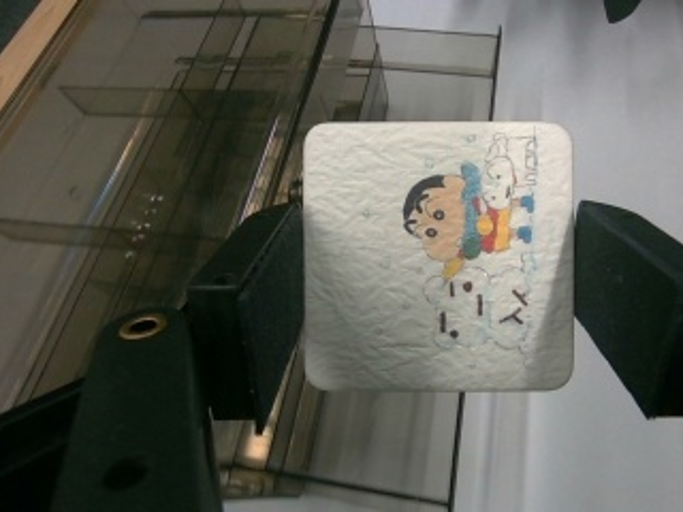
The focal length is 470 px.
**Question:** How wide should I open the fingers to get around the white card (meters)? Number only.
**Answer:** 0.056

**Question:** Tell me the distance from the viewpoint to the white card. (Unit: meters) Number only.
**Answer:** 0.097

